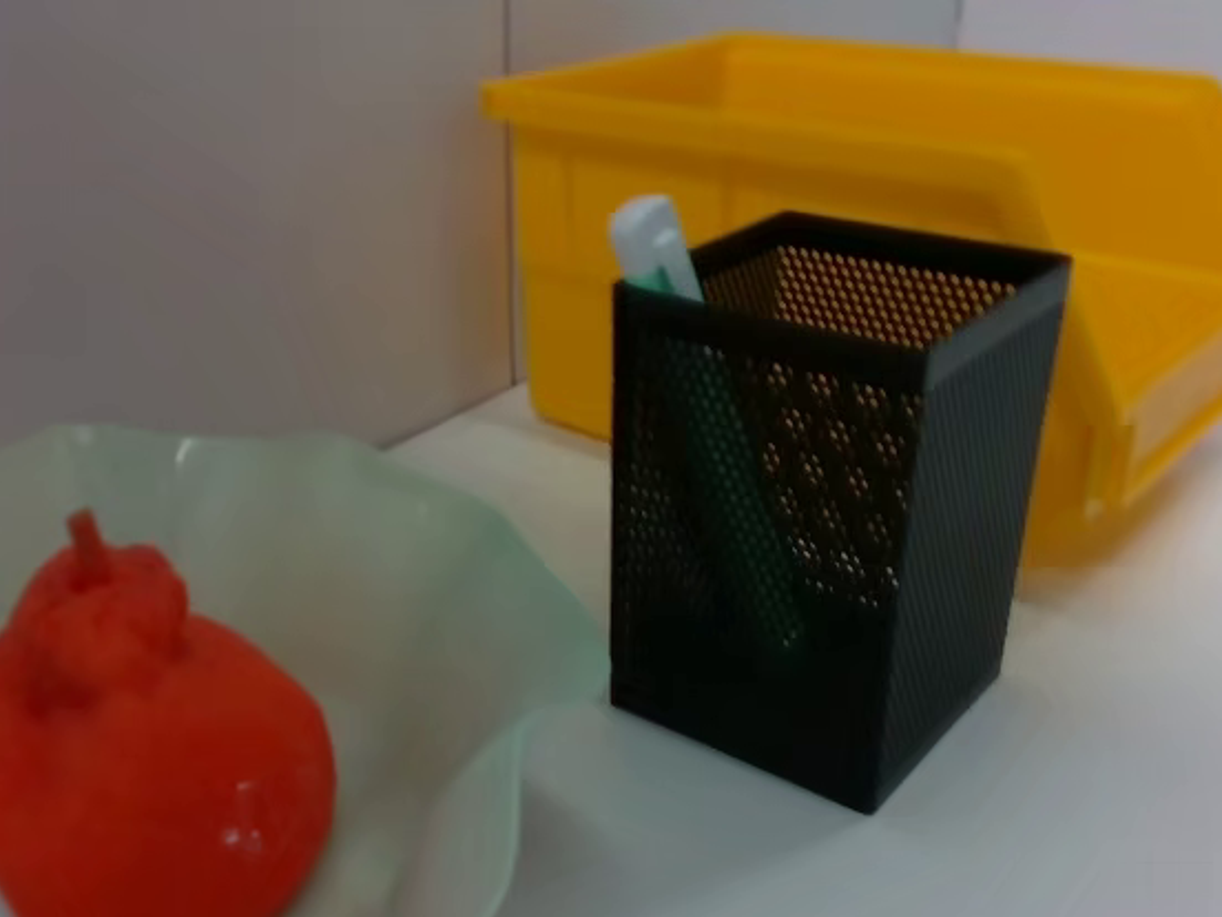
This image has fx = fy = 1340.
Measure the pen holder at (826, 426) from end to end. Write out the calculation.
Real size ≈ 12.9 cm
Edge pixels: (761, 767), (852, 225)
Size in pixels = √((852 − 761)² + (767 − 225)²) = 550 px
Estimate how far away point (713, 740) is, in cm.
31.5
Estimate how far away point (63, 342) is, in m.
0.360
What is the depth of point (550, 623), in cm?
27.2
